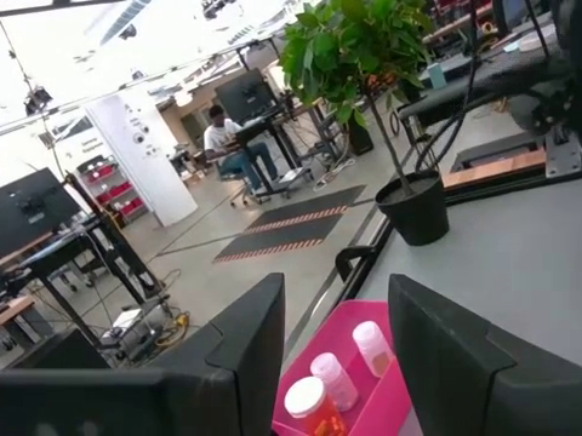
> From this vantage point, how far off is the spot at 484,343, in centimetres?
Roughly 6.5 cm.
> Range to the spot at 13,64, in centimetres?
Estimated at 421.0 cm.
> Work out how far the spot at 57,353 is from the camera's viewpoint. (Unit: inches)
It's 85.1 in away.
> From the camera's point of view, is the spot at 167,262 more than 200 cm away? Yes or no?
yes
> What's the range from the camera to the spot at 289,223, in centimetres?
About 372.5 cm.
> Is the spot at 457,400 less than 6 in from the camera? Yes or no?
yes
